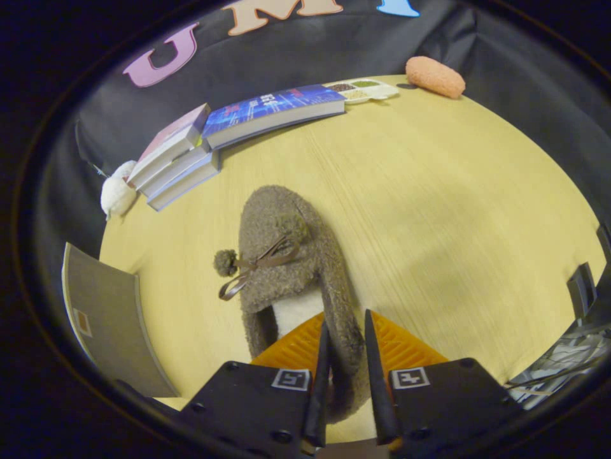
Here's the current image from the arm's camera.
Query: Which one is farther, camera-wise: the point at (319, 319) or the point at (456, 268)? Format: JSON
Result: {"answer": "point at (456, 268)"}
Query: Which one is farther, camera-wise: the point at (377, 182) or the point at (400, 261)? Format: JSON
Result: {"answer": "point at (377, 182)"}
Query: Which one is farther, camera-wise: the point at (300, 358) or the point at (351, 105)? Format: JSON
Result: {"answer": "point at (351, 105)"}
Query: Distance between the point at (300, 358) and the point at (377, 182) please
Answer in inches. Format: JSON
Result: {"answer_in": 9.4}
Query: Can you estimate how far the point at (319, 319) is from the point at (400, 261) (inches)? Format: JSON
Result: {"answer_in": 4.3}
